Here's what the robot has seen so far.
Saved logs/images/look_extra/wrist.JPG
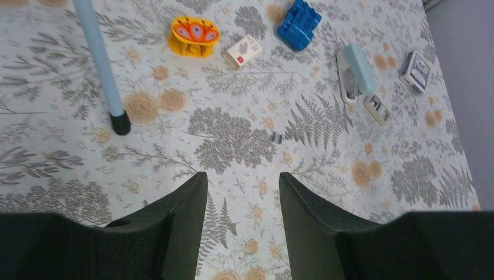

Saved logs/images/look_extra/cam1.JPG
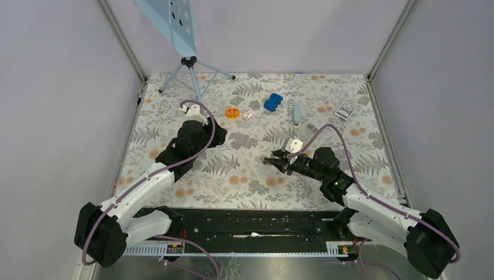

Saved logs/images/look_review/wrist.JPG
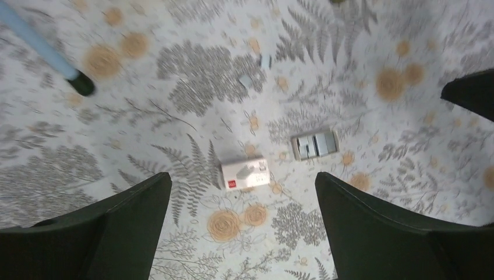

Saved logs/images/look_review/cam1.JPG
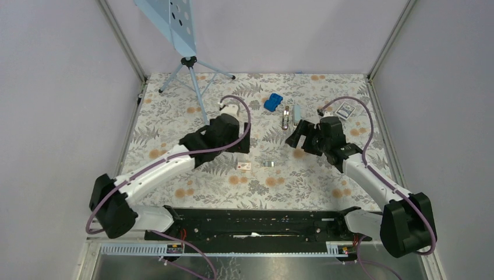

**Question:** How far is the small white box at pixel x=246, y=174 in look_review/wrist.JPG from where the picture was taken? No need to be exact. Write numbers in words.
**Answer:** two hundred ninety-six millimetres

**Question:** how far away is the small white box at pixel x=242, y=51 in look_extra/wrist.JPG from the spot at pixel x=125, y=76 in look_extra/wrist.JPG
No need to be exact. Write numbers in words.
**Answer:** one hundred sixty-five millimetres

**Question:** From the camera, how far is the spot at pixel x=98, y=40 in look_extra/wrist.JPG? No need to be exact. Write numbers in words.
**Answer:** two hundred fifteen millimetres

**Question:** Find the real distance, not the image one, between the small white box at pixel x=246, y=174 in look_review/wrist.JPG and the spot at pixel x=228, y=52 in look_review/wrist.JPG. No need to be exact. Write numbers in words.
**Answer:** one hundred fifty-one millimetres

